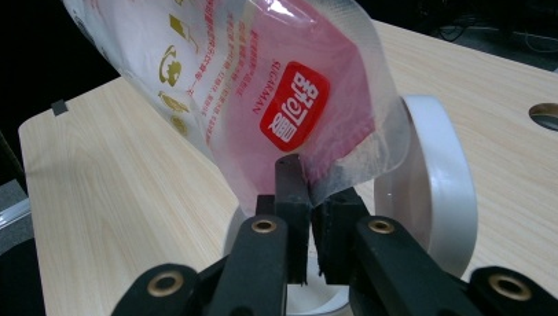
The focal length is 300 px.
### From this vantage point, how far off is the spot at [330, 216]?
~80 mm

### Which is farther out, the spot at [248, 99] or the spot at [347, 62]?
the spot at [248, 99]

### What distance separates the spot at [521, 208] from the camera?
~260 mm

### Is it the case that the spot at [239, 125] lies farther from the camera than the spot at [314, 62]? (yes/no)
yes

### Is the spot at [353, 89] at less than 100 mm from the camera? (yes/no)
yes

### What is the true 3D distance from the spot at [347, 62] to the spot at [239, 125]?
~64 mm

